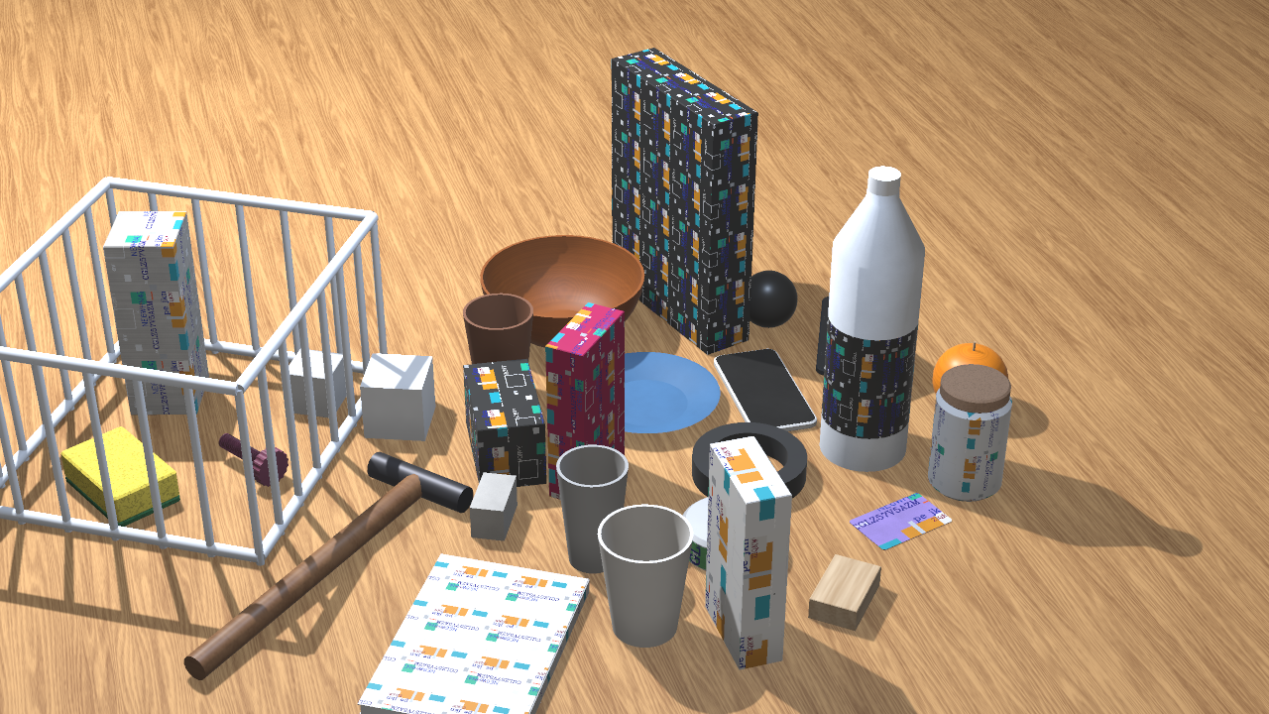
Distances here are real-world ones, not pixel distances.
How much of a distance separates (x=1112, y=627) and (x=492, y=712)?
22.18 inches

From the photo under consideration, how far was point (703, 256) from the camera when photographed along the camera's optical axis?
207.3 centimetres

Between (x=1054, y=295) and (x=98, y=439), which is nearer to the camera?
(x=98, y=439)

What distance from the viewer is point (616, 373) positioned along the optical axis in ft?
6.20

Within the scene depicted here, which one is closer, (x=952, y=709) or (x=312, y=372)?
(x=952, y=709)

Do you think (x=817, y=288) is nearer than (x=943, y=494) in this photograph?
No

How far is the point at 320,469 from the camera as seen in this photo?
1.93 m

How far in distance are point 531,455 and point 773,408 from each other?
0.910ft

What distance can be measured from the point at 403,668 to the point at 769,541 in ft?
1.10

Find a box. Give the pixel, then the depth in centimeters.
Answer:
[685,195], 206.8 centimeters

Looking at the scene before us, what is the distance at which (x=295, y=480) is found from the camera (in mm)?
1879

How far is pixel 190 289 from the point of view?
2.00 m

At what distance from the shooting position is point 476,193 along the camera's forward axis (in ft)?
8.02

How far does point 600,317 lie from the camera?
185.9 cm

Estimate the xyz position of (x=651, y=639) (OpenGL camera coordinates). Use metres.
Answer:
(0.015, -0.249, -1.718)

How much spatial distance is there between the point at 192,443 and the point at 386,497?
0.20m

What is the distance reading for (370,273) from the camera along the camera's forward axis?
2278 mm

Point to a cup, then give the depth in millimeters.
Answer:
(644, 584), 1674 millimeters

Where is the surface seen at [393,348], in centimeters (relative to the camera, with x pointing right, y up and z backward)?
(-26.5, 0.9, -213.9)
